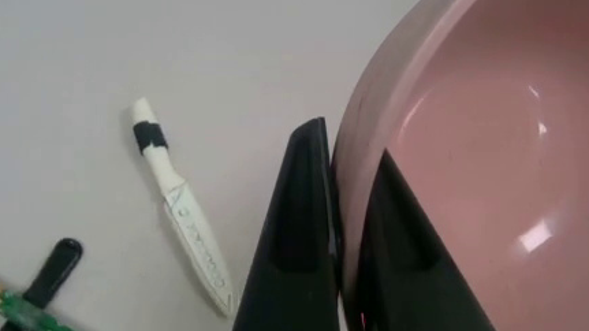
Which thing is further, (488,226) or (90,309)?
(90,309)

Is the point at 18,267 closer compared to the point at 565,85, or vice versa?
the point at 565,85

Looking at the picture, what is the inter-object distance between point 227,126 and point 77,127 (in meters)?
0.13

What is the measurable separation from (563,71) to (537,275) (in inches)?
2.80

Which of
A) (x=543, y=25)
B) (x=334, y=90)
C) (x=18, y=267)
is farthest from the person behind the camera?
(x=334, y=90)

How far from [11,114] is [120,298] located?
17.9 centimetres

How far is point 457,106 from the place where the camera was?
0.14 meters

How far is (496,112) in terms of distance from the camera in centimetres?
14.8

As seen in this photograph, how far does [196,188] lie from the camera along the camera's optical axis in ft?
1.23

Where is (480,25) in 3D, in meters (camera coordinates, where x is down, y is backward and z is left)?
(-0.041, -0.127, -0.054)

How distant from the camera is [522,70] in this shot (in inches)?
5.68

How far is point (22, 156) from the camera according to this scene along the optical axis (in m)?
0.34

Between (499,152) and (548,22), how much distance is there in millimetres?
44

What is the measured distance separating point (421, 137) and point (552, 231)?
0.06m

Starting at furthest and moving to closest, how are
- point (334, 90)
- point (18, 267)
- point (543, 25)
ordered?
point (334, 90)
point (18, 267)
point (543, 25)

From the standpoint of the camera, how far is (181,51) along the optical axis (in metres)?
0.47

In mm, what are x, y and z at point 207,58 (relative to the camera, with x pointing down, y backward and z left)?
(-114, -476, 93)

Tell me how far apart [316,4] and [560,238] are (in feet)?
1.76

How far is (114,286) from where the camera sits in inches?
12.08

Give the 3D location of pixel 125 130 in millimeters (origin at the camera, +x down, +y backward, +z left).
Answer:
(-30, -385, 146)

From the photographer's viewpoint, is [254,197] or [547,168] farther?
[254,197]

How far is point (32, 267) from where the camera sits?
0.30 meters

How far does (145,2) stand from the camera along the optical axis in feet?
1.62
